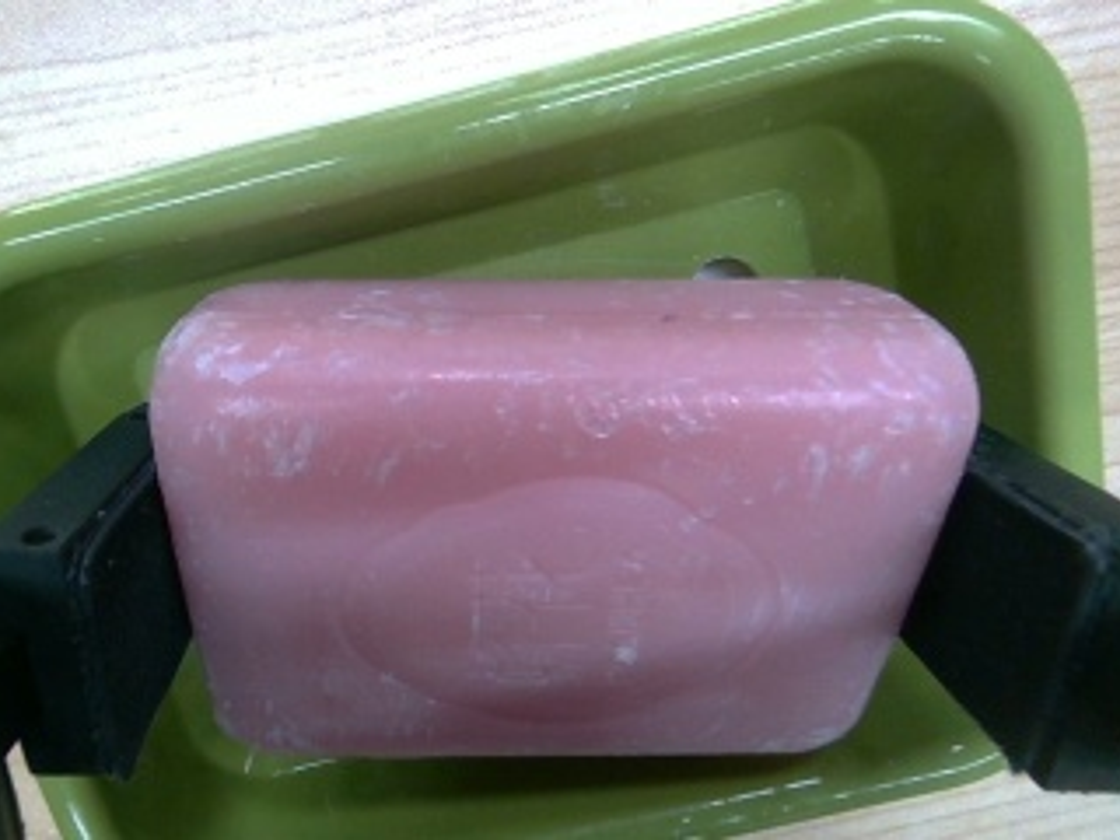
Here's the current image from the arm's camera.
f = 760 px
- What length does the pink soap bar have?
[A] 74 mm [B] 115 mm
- [A] 74 mm
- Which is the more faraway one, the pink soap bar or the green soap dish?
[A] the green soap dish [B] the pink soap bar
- [A] the green soap dish
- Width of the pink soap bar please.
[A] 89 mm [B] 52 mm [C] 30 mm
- [B] 52 mm
